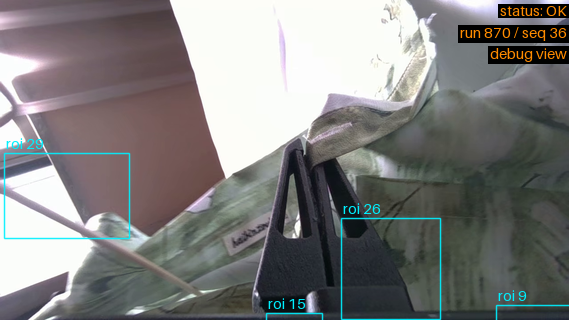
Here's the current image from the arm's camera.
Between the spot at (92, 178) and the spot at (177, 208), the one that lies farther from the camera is the spot at (177, 208).
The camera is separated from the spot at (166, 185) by 138 cm.
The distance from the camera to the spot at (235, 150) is 66 cm.
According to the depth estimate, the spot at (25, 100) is 109 cm from the camera.
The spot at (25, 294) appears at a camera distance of 113 cm.
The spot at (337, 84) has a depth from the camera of 28 cm.
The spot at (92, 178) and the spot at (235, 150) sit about 93 cm from each other.
